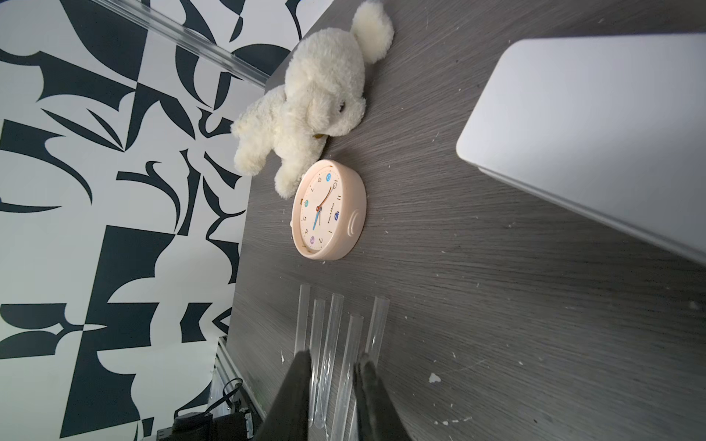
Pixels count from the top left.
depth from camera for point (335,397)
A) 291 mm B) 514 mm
A
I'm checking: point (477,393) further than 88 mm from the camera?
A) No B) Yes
B
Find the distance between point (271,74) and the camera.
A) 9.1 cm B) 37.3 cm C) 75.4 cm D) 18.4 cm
C
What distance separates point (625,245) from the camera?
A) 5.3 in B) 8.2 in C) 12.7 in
A
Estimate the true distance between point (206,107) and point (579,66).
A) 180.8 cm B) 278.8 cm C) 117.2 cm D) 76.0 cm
D
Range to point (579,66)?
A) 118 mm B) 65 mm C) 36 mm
A
